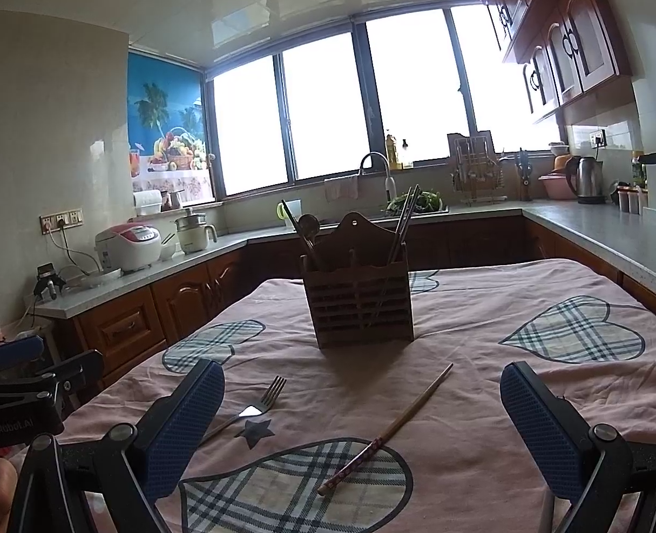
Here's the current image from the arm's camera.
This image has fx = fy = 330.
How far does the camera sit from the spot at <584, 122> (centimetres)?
That's 134.2 cm.

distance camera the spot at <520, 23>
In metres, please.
1.021 m, roughly.

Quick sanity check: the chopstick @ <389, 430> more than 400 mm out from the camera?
nope

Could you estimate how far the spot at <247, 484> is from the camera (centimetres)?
Maybe 23.5 cm.

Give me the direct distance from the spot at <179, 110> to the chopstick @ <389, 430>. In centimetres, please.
I'd say 261.6 cm.

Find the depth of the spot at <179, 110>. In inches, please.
It's roughly 85.5 in from the lens.

